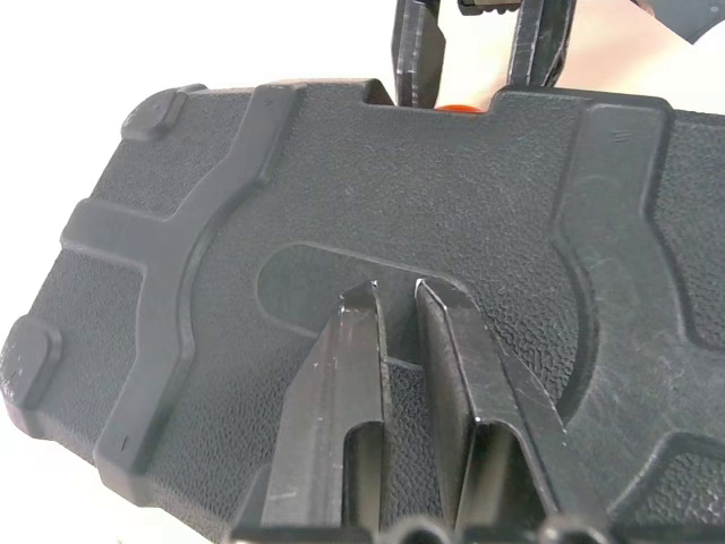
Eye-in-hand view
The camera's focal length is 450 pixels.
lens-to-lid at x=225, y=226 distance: 15 cm
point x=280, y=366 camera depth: 12 cm
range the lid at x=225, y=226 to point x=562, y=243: 10 cm
